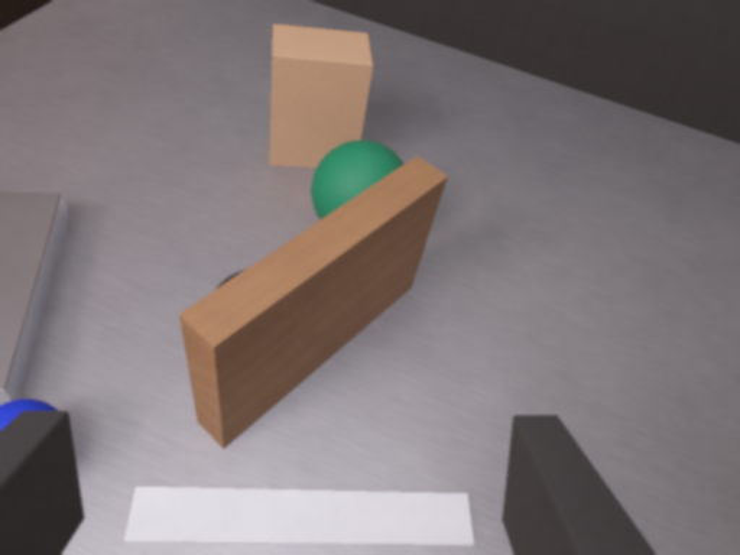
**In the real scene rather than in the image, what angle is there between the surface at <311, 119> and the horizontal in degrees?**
90

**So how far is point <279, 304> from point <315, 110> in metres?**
0.20

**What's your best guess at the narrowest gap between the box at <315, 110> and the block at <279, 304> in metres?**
0.10

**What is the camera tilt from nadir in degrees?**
40

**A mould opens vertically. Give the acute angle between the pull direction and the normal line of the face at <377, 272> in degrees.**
90

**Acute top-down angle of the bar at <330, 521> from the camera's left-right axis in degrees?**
2

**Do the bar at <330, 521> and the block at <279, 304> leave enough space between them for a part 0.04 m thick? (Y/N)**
N

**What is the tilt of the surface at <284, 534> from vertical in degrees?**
89

